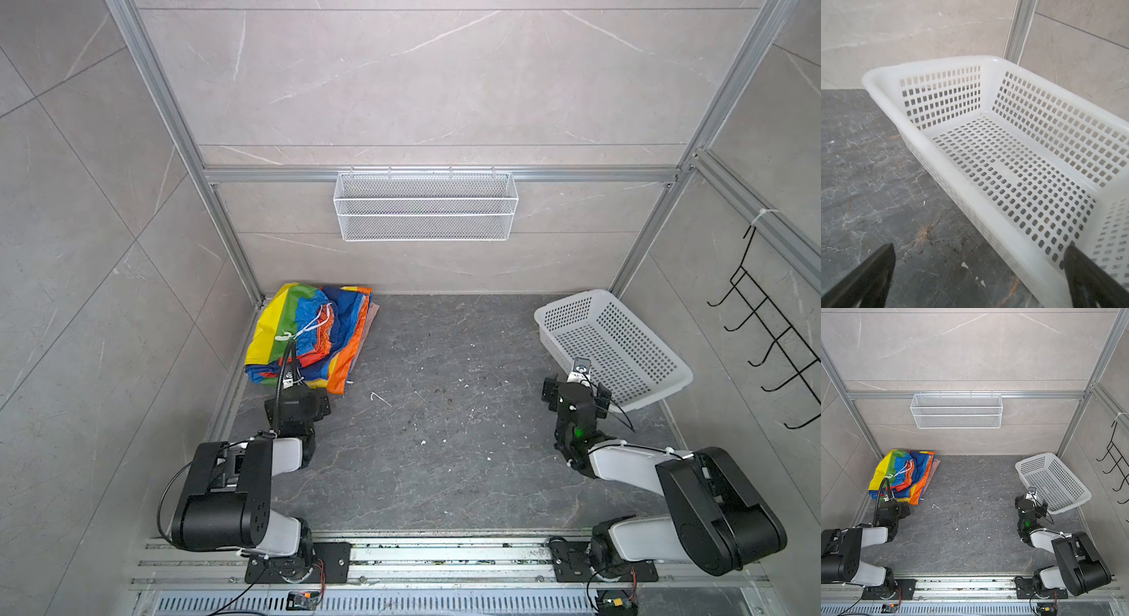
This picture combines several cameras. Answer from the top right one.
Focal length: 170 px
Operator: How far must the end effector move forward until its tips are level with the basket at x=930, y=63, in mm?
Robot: Estimated 220 mm.
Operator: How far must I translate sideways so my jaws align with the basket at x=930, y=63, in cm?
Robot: Roughly 7.2 cm left for the basket at x=930, y=63.
